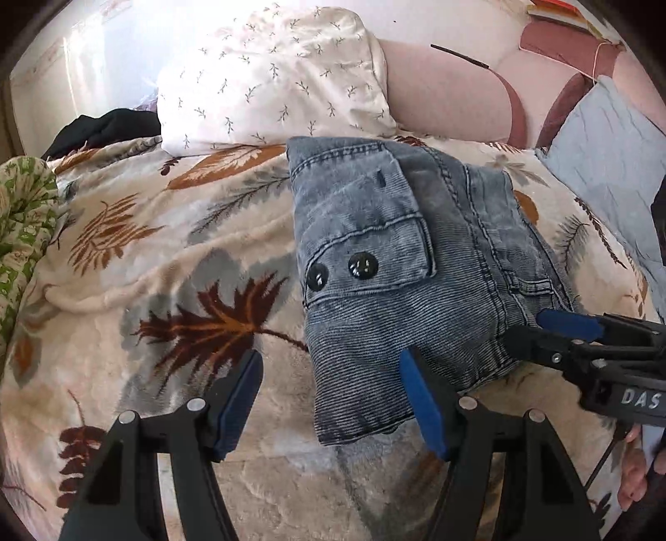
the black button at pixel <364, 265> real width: 15 millimeters.
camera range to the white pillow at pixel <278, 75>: 259 millimeters.
